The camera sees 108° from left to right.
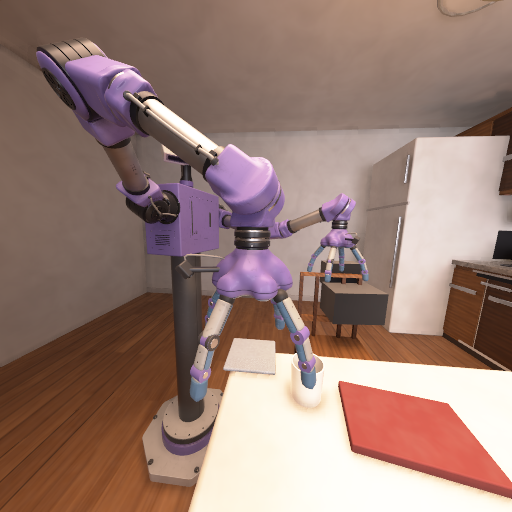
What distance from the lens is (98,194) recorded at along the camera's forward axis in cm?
244.8

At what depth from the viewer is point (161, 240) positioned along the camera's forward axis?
805 mm

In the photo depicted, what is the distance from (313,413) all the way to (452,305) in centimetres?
260.2

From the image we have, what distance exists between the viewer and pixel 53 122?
1928mm

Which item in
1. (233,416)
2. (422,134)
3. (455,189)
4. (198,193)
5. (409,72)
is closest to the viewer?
(233,416)

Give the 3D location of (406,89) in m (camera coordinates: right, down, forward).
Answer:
(1.578, -1.746, 1.952)

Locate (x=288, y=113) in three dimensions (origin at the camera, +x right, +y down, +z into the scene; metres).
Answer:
(0.420, -1.841, 2.404)

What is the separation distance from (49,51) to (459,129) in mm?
4241

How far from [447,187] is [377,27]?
1601mm

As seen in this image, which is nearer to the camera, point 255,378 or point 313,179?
point 255,378

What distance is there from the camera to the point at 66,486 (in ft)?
2.919

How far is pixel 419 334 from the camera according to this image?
2242mm

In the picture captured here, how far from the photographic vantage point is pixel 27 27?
4.621 feet

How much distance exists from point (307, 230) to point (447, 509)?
2.891 m

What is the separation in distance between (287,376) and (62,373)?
6.715ft

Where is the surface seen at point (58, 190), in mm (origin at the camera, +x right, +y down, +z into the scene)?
(-2116, -702, 1994)

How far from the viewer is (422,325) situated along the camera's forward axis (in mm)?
2214

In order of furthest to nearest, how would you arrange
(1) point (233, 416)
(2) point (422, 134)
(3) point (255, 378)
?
(2) point (422, 134)
(3) point (255, 378)
(1) point (233, 416)

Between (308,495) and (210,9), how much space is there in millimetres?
2349

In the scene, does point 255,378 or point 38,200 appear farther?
point 38,200

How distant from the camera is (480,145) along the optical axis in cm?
188.6

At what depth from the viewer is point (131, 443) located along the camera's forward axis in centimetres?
107.0

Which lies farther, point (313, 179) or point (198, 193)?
point (313, 179)
